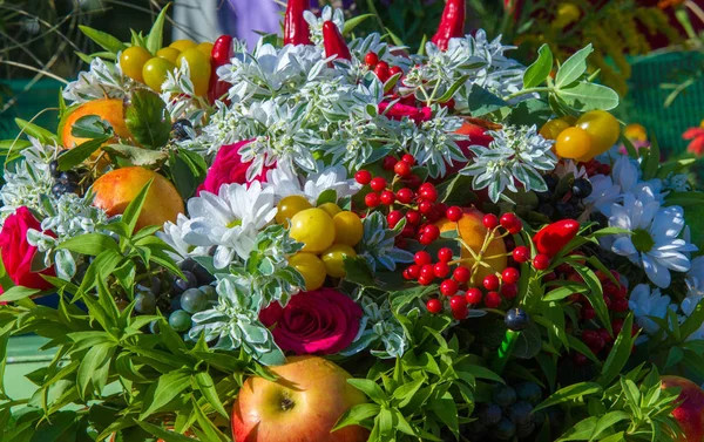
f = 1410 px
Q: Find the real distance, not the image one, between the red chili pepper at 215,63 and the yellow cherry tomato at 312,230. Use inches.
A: roughly 9.0 in
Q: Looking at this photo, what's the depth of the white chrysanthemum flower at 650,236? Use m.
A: About 0.920 m from the camera.
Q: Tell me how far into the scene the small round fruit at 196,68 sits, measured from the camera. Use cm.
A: Close to 97.9 cm.
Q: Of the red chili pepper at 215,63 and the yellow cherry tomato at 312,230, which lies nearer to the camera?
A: That would be the yellow cherry tomato.
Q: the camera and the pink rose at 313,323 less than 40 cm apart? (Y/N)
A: N
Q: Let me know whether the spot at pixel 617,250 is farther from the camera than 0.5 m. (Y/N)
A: Y
